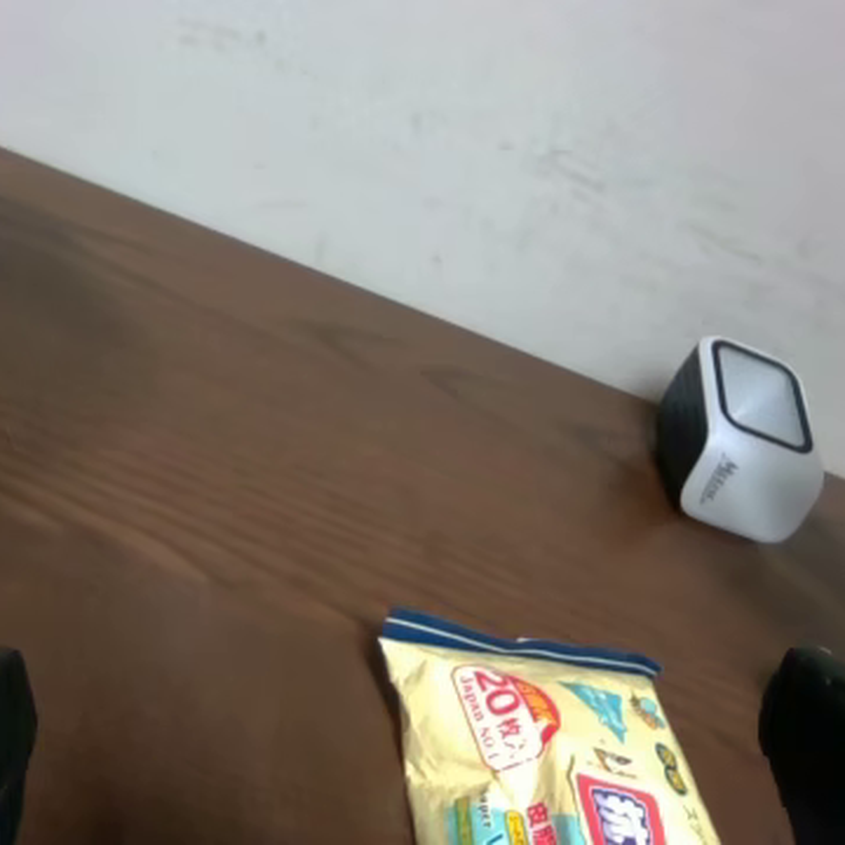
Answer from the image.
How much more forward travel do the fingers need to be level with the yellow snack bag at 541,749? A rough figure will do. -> 4 inches more.
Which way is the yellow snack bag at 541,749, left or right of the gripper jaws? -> I'm going with right.
